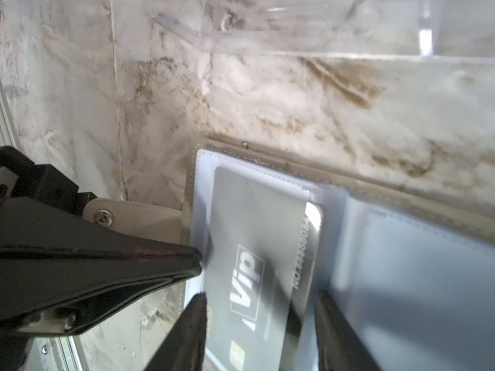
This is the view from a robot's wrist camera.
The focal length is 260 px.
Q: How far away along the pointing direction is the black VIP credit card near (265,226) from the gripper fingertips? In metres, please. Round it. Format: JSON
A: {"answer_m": 0.02}
